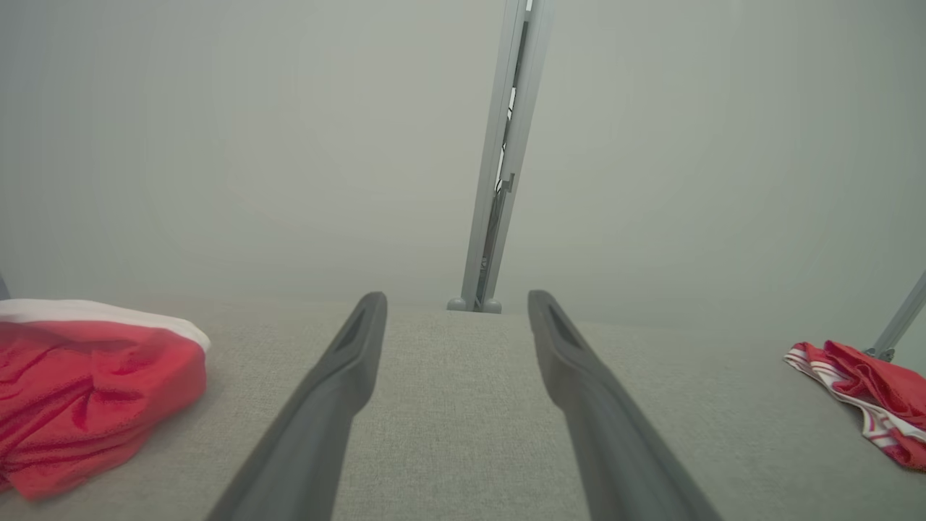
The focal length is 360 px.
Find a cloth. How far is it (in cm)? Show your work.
Pixel: (101, 362)
Edges: (104, 305), (104, 470)
Span in pixels = 470 - 305 = 165 px
Actual span: about 10.1 cm
Distance = focal length * actual span / span in pixels = 360 * 10.1 / 165 = 22.0 cm
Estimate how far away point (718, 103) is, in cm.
62.3
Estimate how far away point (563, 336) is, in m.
0.088
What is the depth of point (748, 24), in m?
0.575
